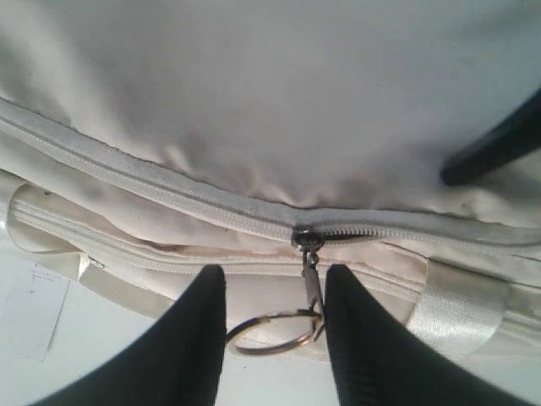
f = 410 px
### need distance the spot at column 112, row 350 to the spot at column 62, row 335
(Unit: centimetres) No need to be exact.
Looks like 4 cm.

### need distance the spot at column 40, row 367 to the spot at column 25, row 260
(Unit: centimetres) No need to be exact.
Looks like 9 cm.

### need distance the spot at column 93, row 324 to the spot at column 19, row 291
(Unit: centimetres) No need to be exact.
Looks like 7 cm.

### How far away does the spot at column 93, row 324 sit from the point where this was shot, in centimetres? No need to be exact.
Around 36 cm.

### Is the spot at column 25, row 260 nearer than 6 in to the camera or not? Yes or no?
No.

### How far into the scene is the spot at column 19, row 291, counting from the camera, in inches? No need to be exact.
The camera is 14 in from the spot at column 19, row 291.

